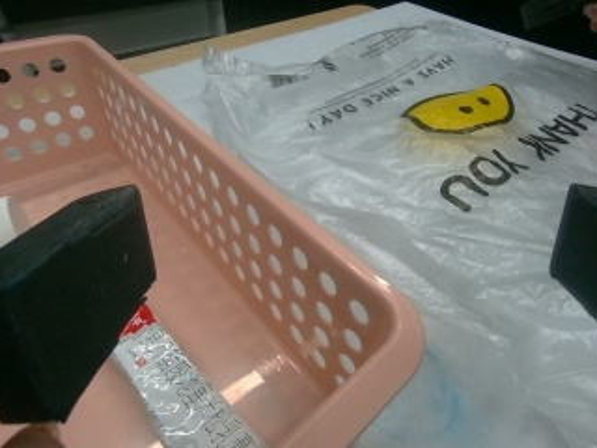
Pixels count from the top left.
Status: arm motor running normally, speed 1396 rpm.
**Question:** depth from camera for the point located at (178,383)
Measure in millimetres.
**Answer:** In camera coordinates, the point located at (178,383) has a depth of 168 mm.

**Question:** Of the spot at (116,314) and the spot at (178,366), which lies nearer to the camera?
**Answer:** In this photo, of the spot at (116,314) and the spot at (178,366), the one closer to the camera is the spot at (116,314).

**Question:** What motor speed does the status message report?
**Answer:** The reported motor speed is 1396 rpm.

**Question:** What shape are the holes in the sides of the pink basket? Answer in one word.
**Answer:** Round

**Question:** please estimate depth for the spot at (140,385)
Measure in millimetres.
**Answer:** Looking through the camera, the spot at (140,385) is about 168 mm away.

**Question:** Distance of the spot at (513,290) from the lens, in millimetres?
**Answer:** The depth at the spot at (513,290) is 217 mm.

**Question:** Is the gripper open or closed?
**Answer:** The gripper is open.

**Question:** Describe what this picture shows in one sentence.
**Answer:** A gripper's two dark jaws are above a pink plastic basket holding a silver and red packet, next to a clear plastic bag printed with a yellow smiley face and the words THANK YOU.

